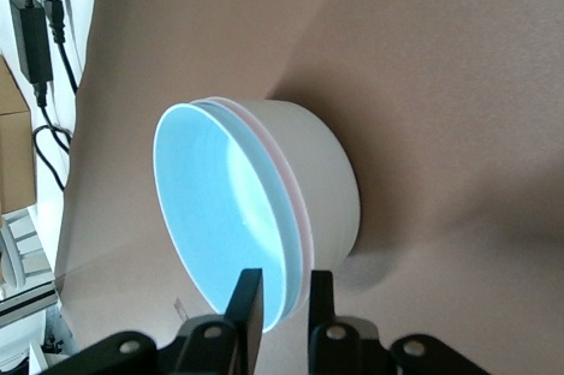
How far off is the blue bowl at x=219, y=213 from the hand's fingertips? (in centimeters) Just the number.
14
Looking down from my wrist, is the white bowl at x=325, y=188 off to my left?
No.
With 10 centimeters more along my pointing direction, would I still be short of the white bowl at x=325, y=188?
No.
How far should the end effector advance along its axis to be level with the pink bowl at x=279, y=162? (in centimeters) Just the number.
4
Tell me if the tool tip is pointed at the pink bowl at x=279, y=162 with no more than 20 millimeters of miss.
No.
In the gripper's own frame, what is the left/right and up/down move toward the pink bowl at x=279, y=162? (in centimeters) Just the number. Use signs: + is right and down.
(-1, -4)
